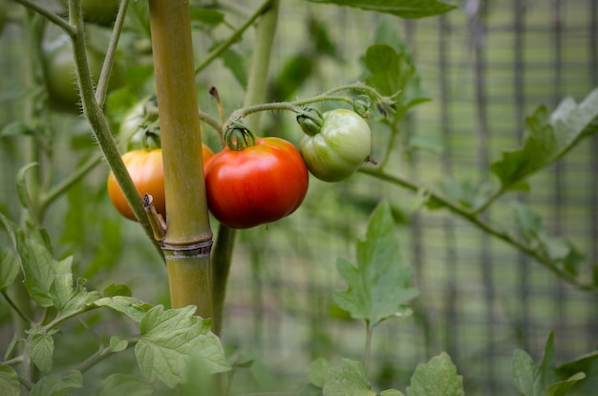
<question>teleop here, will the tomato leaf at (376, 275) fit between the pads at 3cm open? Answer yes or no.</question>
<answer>No.</answer>
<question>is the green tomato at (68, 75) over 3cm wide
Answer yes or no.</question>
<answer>Yes.</answer>
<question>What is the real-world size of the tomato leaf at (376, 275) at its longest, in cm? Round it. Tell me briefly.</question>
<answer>9cm, roughly.</answer>
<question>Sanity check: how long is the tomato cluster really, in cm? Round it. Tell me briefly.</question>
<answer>Roughly 16cm at its longest.</answer>
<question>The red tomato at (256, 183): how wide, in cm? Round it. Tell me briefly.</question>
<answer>6cm or so.</answer>
